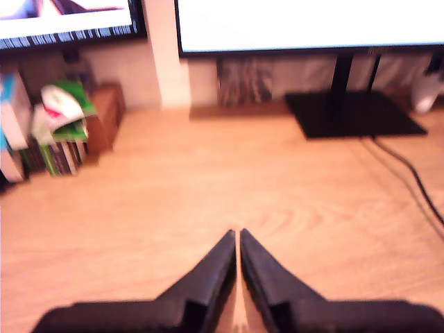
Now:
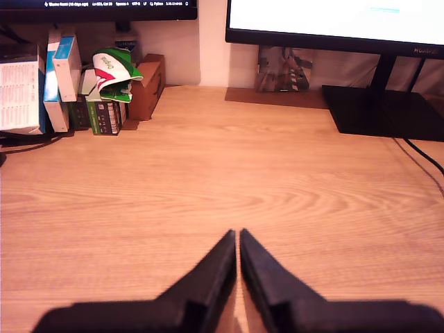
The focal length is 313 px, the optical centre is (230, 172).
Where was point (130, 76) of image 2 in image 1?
[83, 113]
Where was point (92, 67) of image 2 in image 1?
[42, 107]
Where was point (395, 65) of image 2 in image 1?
[353, 65]
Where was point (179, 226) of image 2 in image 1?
[151, 270]
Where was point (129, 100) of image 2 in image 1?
[85, 139]
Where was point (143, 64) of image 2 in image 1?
[98, 95]
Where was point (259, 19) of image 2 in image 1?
[211, 37]
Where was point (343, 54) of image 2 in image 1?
[300, 60]
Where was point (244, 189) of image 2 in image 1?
[217, 216]
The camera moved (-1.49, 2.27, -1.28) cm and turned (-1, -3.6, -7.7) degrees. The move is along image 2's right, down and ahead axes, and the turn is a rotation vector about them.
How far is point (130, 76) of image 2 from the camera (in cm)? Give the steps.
Match in image 1: (83, 113)
Lens distortion: small
With the camera's turn undone = (83, 113) rotated by (1, 3.6, 7.7) degrees = (115, 91)
Shift in x = 115 − 130 = -15 px
Pixels from centre = 115 − 230 = -115 px
Depth = (focal length × move right − pixels from centre × move ahead) / shift = (313 × (-1.49) − (-115) × (-1.28)) / (-15) = (-466.37 − 147.2) / (-15) = -613.57 / (-15) = 40.9 cm
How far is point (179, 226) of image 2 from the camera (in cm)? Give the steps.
Match in image 1: (151, 270)
Lens distortion: small
With the camera's turn undone = (151, 270) rotated by (1, 3.6, 7.7) degrees = (160, 253)
Shift in y = 253 − 226 = 27 px
Pixels from centre = 253 − 172 = 81 px
Depth = (focal length × move down − pixels from centre × move ahead) / shift = (313 × 2.27 − 81 × (-1.28)) / 27 = (710.51 − (-103.68)) / 27 = 814.19 / 27 = 30.2 cm
